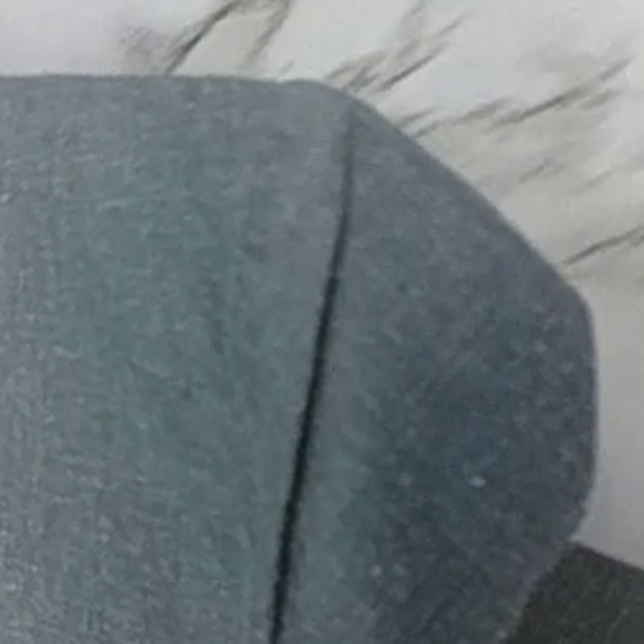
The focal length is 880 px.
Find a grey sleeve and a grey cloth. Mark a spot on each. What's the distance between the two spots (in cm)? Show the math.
Grey sleeve: at (448, 425), depth ≈ 11.2 cm
Grey cloth: at (21, 476), depth ≈ 13.0 cm
Gap across the image ≈ 6.2 cm
Depth gap = 13.0 − 11.2 = 1.8 cm
Straight-line distance = √(gap across the image² + depth gap²) = √(6.2² + 1.8²) = 6.5 cm
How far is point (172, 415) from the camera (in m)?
0.12
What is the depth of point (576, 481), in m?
0.11
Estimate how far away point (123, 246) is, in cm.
13.2
